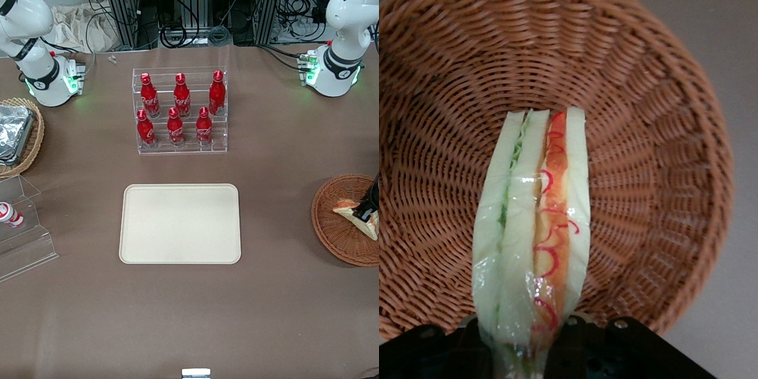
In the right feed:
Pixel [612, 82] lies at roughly 234mm from the camera.
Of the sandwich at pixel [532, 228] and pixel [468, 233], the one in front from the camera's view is the sandwich at pixel [532, 228].
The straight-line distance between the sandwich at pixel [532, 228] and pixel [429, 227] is 146mm.
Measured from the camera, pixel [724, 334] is 302mm away.
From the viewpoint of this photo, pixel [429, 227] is 253mm away.
